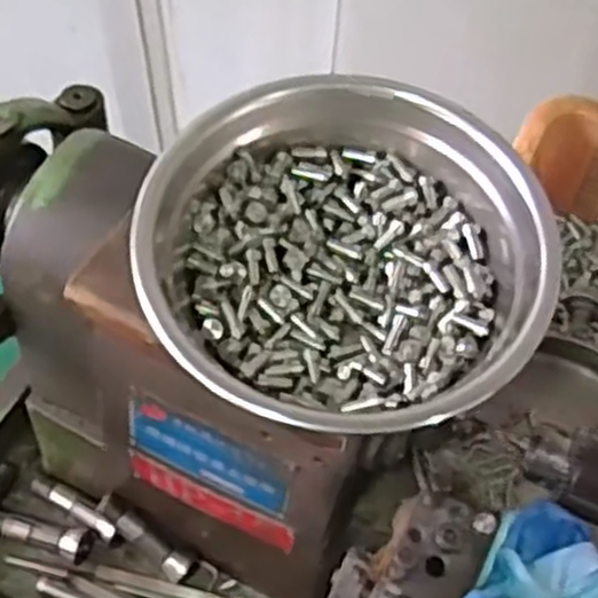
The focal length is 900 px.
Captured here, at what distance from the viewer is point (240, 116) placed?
1.309 ft

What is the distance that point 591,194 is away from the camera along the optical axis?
71.9cm

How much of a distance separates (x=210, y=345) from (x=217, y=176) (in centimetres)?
8.1

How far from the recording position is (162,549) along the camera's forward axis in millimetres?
621

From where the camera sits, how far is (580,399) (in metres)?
0.529

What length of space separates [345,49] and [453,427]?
19.30 inches

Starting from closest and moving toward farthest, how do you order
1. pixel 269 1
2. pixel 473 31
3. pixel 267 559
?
pixel 267 559, pixel 473 31, pixel 269 1

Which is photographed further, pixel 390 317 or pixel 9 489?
pixel 9 489

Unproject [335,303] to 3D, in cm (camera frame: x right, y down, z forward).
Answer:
(1.6, 0.2, 40.6)

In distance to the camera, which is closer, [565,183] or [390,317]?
[390,317]

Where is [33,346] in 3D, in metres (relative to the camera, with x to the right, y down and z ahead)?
(-0.155, 0.028, 0.529)

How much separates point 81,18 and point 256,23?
0.935ft

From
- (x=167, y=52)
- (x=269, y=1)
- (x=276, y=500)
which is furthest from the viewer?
(x=167, y=52)

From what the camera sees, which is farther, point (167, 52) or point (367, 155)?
point (167, 52)

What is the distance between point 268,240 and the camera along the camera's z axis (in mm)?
406

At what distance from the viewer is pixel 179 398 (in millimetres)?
472

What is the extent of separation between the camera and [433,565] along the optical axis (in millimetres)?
400

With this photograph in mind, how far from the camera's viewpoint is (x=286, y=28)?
3.010 feet

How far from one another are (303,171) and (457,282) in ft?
0.292

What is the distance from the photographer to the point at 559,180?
2.362ft

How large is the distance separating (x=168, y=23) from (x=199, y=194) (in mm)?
628

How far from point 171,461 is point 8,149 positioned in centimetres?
19.5

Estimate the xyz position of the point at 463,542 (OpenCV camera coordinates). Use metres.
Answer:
(0.074, 0.109, 0.402)
